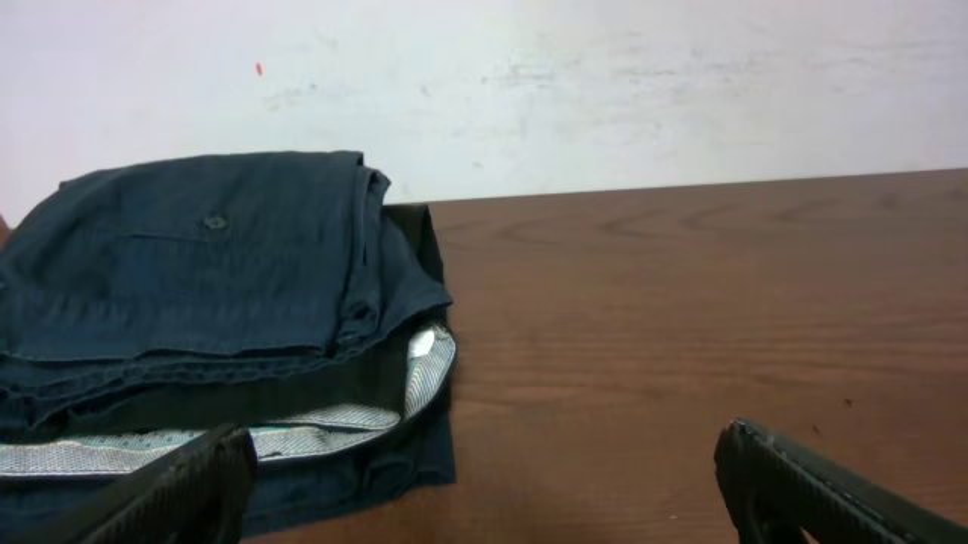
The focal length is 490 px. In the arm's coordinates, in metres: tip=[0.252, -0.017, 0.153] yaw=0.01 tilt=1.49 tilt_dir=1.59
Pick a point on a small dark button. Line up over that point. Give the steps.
Small dark button: at (215, 222)
Where the gripper would land: below the picture
Error right in the picture ≈ -0.181 m
Error up in the picture ≈ 0.226 m
Picture right, in the arm's axes = (cos(yaw), sin(yaw)) = (cos(0.01), sin(0.01)) = (1.000, 0.010)
Picture up, in the arm's axes = (-sin(yaw), cos(yaw)) = (-0.010, 1.000)
Move = error right * picture right + error up * picture up = -0.181 * (1.000, 0.010) + 0.226 * (-0.010, 1.000) = (-0.183, 0.224) m
New position = tip + move = (0.252, -0.017) + (-0.183, 0.224) = (0.069, 0.207) m
Length of the move = sqrt((-0.183)^2 + 0.224^2) = 0.289 m
Lined up to begin with (within 0.02 m)? 0.289 >= 0.02, so no
